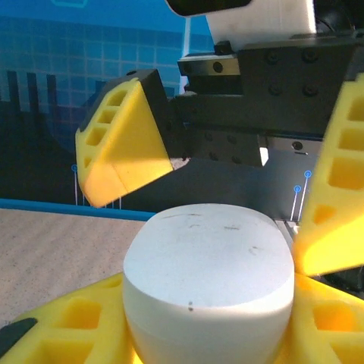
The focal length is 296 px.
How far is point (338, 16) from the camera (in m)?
0.191
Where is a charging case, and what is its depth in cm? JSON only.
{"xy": [208, 281], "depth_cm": 5.8}
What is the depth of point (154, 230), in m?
0.081
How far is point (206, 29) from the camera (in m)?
0.609
